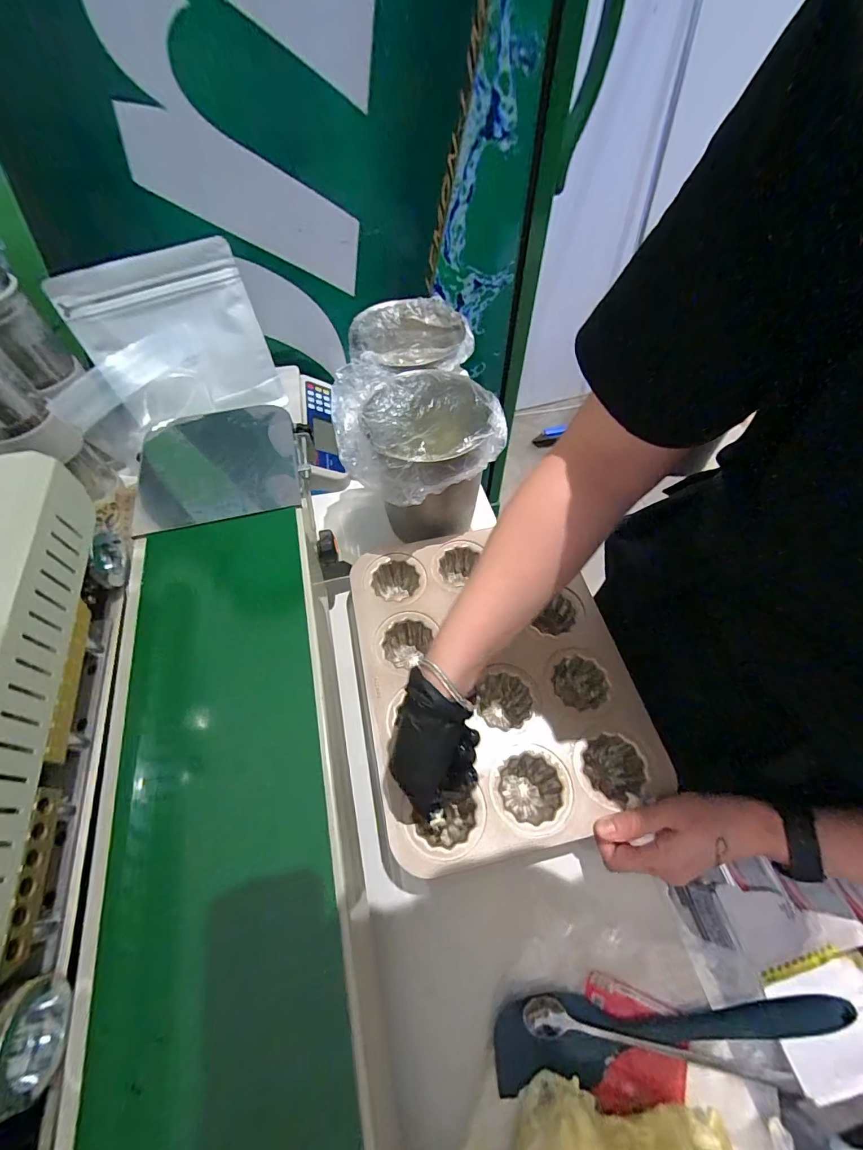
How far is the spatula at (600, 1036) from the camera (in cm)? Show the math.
Opposite edges: (493, 1027), (856, 1020)
Physical span across the view ≈ 27.9 cm
Span in pixels = sqrt((856 - 493)^2 + (1027 - 1020)^2) = 363 px
Focal length ≈ 430 px
Depth = focal length * physical span / span in pixels = 430 * 27.9 / 363 = 33.0 cm
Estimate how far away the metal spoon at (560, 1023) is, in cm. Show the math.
Opposite edges: (526, 1006), (797, 1093)
Physical span across the view ≈ 21.2 cm
Span in pixels = sqrt((797 - 526)^2 + (1093 - 1006)^2) = 285 px
Depth = focal length * physical span / span in pixels = 430 * 21.2 / 285 = 32.0 cm
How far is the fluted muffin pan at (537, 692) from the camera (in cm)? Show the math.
Opposite edges: (462, 534), (544, 850)
Physical span across the view ≈ 34.2 cm
Span in pixels = sqrt((544 - 462)^2 + (850 - 534)^2) = 326 px
Depth = focal length * physical span / span in pixels = 430 * 34.2 / 326 = 45.1 cm
